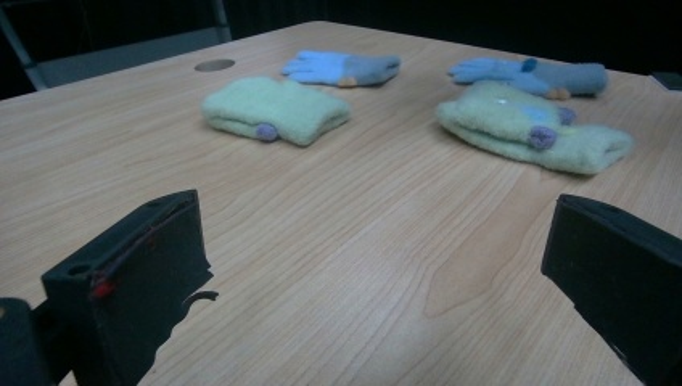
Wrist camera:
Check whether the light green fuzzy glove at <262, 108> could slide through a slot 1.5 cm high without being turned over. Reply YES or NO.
NO.

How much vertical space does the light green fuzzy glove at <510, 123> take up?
Roughly 3.1 cm.

